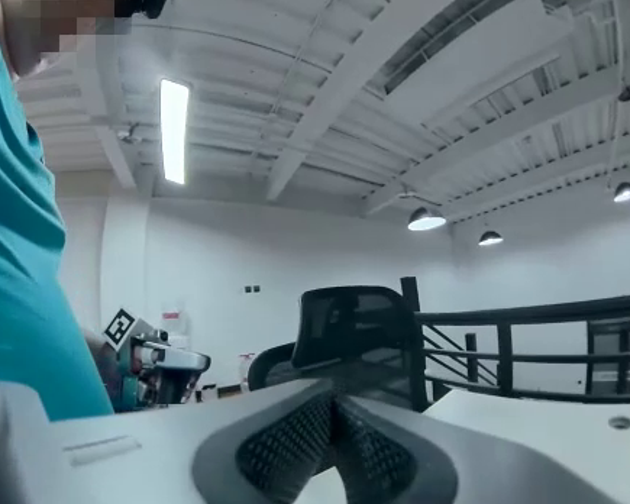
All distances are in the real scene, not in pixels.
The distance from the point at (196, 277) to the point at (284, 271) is 4.1 ft.
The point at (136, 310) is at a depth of 7.9 ft.
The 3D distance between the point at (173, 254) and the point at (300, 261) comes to 6.0 ft.
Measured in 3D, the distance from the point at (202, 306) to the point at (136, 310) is 2.8 ft.
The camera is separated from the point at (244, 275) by 10.0 ft.
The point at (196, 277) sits 9.3 ft from the camera.
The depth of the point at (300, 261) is 11.1 ft.
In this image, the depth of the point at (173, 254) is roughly 9.1 ft.
